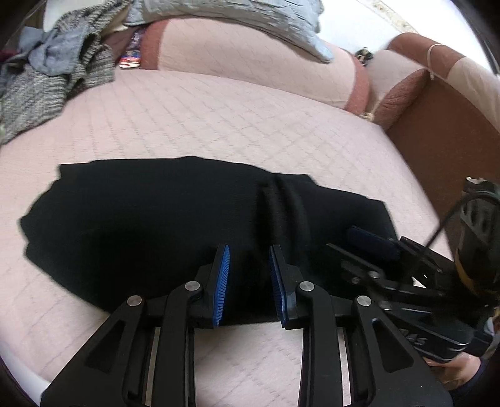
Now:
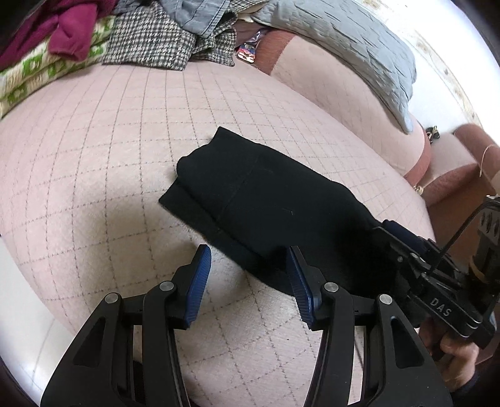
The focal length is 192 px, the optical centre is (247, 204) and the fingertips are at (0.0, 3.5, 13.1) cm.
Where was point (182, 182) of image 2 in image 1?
[37, 237]
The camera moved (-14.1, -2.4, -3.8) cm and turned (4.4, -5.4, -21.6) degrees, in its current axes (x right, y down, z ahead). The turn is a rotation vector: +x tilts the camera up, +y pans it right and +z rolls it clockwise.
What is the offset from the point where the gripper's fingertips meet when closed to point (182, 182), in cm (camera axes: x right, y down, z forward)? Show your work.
Match in image 1: (37, 237)
Lens distortion: too large to triangulate
Depth ≈ 14.3 cm
Right of the camera ≈ -5.1 cm
Down from the camera ≈ -1.7 cm
From the fingertips = (right, down, depth) - fingertips = (-5.1, -1.7, 14.3) - (0.0, 3.5, 13.1) = (-5.1, -5.2, 1.2) cm
Is that point where the fingertips would close? no
